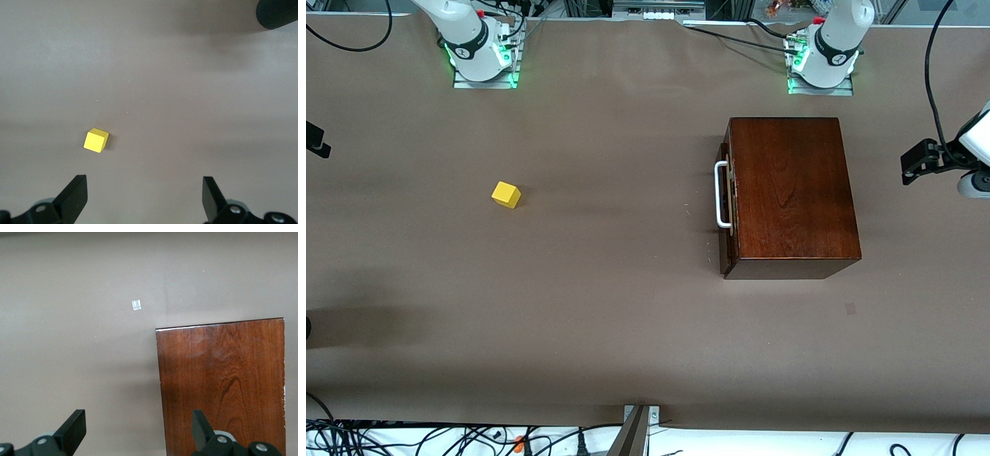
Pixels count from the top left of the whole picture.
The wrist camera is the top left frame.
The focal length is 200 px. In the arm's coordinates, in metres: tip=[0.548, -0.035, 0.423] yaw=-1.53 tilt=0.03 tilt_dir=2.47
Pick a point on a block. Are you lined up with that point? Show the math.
Block: at (96, 140)
Where the gripper would land: (157, 109)
Error right in the image ≈ -0.174 m
Error up in the image ≈ -0.079 m
Image right, in the arm's axes = (cos(yaw), sin(yaw)) = (cos(-1.53), sin(-1.53)) = (0.041, -0.999)
Image up, in the arm's axes = (-sin(yaw), cos(yaw)) = (0.999, 0.041)
Move = error right × image right + error up × image up = -0.174 × (0.041, -0.999) + (-0.079) × (0.999, 0.041) = (-0.086, 0.171) m
New position = tip + move = (0.548, -0.035) + (-0.086, 0.171) = (0.462, 0.136) m
Length of the move = √((-0.086)² + 0.171²) = 0.191 m
Lined up (within 0.02 m)? 0.191 ≥ 0.02, so no
